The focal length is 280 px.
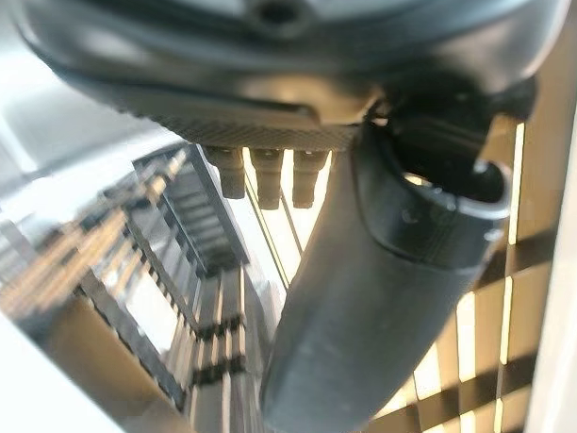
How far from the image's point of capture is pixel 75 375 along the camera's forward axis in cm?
8.9

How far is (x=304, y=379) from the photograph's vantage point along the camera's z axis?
75 mm

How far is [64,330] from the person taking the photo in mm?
95

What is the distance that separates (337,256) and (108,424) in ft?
0.304

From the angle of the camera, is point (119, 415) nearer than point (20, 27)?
No

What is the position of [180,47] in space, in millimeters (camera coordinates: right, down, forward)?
(-17, -26, 48)

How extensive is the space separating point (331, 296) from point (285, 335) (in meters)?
0.023

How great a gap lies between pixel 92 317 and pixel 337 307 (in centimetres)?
10.0

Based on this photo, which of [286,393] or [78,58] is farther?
[286,393]

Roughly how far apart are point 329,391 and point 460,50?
80mm

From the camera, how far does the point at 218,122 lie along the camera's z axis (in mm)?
65

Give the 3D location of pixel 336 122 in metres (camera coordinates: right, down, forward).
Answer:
(0.010, -0.019, 0.059)

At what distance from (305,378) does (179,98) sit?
7.2 cm

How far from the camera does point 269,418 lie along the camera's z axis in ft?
0.297

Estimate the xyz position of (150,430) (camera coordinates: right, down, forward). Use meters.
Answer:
(-0.051, 0.079, 0.105)

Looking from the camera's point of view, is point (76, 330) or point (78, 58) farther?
point (76, 330)

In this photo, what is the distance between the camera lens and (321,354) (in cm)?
6.9

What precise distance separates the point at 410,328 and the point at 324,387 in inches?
1.19

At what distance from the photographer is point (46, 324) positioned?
0.299 feet

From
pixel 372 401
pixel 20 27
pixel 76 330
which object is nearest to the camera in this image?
pixel 20 27

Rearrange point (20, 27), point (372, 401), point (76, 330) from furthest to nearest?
point (76, 330)
point (372, 401)
point (20, 27)

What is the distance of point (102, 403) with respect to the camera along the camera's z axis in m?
0.092

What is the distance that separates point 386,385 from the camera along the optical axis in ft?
0.225
